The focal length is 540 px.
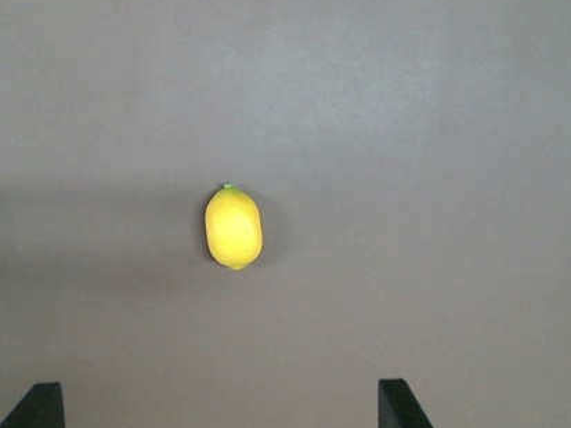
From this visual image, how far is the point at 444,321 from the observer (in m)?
0.653

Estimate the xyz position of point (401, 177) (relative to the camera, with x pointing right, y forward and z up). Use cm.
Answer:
(13.3, 62.2, 4.2)

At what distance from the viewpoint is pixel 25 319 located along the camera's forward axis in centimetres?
60.3

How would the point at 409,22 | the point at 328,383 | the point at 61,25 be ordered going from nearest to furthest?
the point at 61,25, the point at 409,22, the point at 328,383

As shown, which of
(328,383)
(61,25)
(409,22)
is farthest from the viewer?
(328,383)

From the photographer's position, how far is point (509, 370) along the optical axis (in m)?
0.671

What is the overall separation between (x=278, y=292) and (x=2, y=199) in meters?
0.330

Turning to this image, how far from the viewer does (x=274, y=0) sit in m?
0.578

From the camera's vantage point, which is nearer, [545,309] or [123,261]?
[123,261]

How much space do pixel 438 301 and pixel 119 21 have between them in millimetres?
487

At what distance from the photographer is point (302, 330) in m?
0.638

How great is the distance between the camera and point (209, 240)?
565 millimetres

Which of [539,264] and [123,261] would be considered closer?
[123,261]

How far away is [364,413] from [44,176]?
18.42 inches

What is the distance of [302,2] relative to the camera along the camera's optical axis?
58.1cm

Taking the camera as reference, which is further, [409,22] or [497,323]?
[497,323]

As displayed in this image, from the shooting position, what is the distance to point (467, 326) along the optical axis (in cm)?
65.7

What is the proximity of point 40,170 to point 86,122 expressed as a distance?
0.075 metres

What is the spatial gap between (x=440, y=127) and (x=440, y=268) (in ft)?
0.542

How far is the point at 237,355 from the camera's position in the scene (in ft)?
2.083

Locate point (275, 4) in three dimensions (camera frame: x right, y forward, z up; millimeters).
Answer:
(-11, 579, 230)

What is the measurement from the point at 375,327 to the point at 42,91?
467mm

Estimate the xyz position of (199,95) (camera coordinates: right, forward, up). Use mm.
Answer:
(-95, 585, 131)
